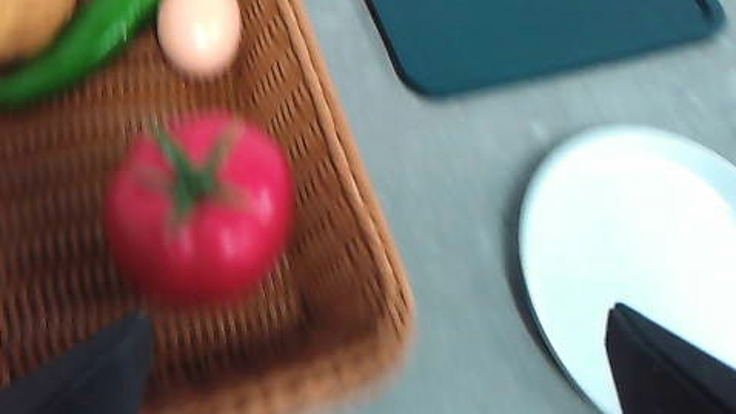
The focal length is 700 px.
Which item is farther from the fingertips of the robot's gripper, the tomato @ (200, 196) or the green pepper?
green pepper
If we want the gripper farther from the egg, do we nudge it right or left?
right
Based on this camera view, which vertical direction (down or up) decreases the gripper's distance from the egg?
up
